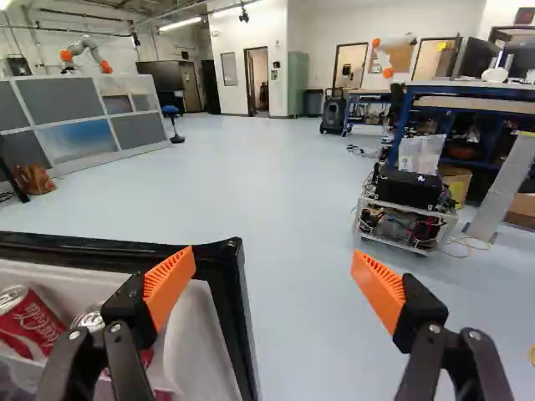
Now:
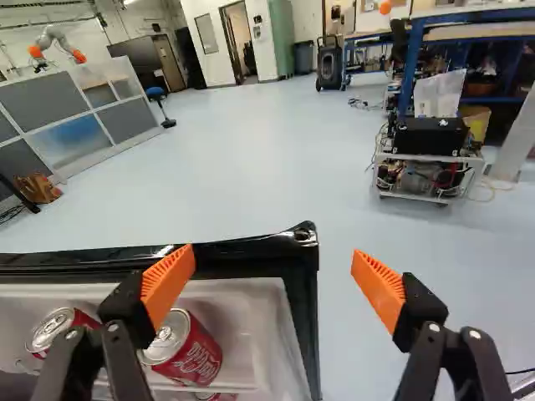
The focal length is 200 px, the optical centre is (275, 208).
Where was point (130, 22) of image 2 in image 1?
[162, 46]
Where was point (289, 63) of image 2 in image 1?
[299, 106]
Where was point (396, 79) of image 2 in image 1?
[391, 134]
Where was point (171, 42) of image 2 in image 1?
[196, 69]
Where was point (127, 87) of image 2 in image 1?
[145, 101]
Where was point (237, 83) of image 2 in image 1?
[250, 114]
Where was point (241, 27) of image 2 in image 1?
[260, 69]
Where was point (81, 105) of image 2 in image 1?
[97, 110]
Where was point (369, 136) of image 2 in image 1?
[359, 181]
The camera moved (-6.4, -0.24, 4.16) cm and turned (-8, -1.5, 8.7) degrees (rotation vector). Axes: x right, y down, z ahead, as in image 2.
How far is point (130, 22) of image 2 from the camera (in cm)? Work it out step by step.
In image 1: (162, 46)
Lens distortion: too large to triangulate
Depth by eye ~ 690.3 cm
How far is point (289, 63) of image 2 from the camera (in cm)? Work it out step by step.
In image 1: (299, 106)
Lens distortion: small
With the camera's turn undone = (299, 106) rotated by (8, 1.5, -8.7) degrees = (287, 64)
Parallax in x = 287 - 289 = -2 px, too small to triangulate
Depth by eye ~ 676.7 cm
